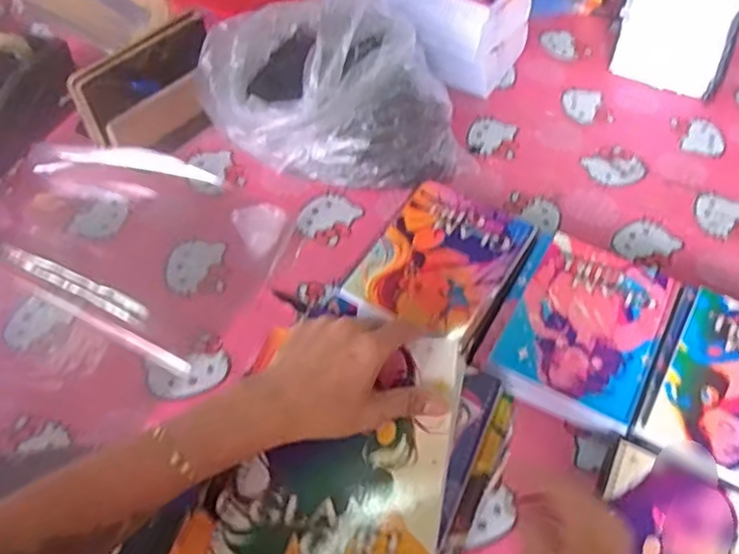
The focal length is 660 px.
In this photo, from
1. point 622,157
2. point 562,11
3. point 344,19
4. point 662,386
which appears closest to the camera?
point 662,386

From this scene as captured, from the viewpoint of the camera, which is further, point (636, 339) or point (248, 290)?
point (248, 290)

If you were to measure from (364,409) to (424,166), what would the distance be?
44.1cm

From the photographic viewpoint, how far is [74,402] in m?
0.686

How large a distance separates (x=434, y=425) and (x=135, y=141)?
598 millimetres

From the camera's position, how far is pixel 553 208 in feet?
2.790

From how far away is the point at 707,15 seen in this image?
0.917m

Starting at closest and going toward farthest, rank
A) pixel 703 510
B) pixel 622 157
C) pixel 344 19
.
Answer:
pixel 703 510, pixel 344 19, pixel 622 157

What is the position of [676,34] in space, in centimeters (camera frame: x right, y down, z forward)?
(46.4, -36.5, 95.4)

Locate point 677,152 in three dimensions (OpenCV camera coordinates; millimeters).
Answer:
(443, -179, 917)

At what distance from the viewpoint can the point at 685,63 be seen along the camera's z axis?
973 millimetres

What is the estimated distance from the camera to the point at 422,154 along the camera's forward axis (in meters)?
0.840

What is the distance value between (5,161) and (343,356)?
24.73 inches

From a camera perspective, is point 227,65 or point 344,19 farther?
point 227,65

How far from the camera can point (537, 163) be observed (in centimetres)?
90.3

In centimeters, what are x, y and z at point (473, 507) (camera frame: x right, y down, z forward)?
(8.0, 17.3, 50.9)

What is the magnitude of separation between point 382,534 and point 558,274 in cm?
37.9

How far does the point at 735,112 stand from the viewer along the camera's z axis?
3.230ft

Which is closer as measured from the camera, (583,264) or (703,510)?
(703,510)

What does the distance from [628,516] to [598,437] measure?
0.298 feet

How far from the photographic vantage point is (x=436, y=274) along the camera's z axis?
73.6 cm

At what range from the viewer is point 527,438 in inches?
25.84

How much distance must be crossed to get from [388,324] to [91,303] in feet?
1.321
